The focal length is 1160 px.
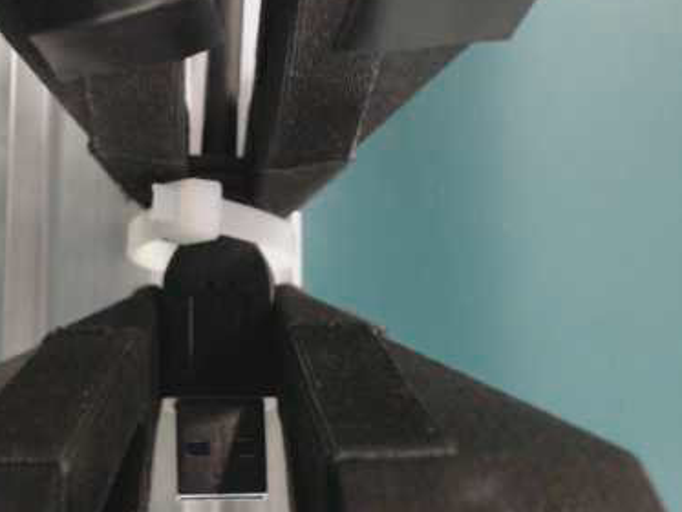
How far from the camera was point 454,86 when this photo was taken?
0.23 meters

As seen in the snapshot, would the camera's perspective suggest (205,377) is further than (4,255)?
No

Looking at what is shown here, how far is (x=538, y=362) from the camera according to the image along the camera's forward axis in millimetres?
223

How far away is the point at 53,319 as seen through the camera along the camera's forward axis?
0.20 metres

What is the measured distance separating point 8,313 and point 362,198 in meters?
0.07

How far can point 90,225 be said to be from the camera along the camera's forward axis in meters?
0.21

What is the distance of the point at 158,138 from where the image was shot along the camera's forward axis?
13.1cm

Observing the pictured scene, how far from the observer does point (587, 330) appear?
0.23m

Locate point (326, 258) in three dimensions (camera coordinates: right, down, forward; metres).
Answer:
(-0.003, 0.001, 0.224)

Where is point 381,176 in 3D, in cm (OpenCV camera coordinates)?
(0.8, -1.5, 22.8)

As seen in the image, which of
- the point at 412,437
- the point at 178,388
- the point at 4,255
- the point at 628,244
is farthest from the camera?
the point at 628,244

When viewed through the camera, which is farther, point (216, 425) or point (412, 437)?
point (216, 425)

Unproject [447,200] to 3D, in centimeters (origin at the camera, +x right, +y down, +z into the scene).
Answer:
(2.0, -1.1, 22.8)

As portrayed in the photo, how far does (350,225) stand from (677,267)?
0.06 m

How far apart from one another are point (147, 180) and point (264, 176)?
0.02 metres

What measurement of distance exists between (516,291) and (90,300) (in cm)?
8.1

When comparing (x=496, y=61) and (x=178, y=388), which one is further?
(x=496, y=61)

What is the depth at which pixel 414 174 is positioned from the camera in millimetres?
228

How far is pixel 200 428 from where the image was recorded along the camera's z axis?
15.5 centimetres

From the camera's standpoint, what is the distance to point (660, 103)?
0.773 feet

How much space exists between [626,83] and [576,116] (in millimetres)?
12

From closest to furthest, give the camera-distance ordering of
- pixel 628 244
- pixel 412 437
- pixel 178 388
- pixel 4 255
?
pixel 412 437, pixel 178 388, pixel 4 255, pixel 628 244
